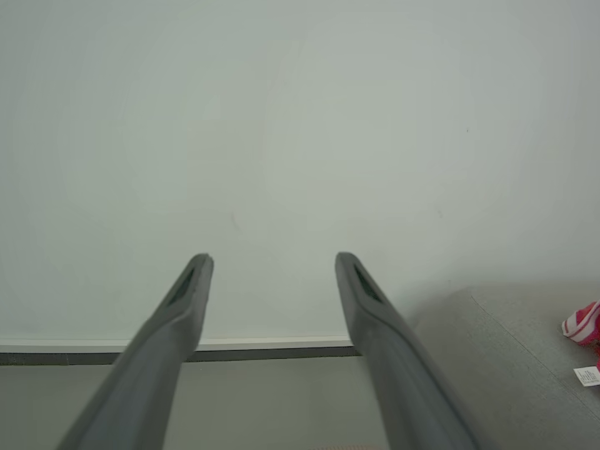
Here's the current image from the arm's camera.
Operator: If I'm looking through this camera, how far away is the plain wall at [267, 124]? A rough figure will do.
Robot: Around 49 cm
Operator: Using depth, how far is the spot at pixel [235, 230] from the plain wall at [267, 124]? A rough figure will do.
Robot: Around 20 cm
Operator: The spot at pixel [195, 414] — depth? A rough figure will do.
Robot: Around 58 cm
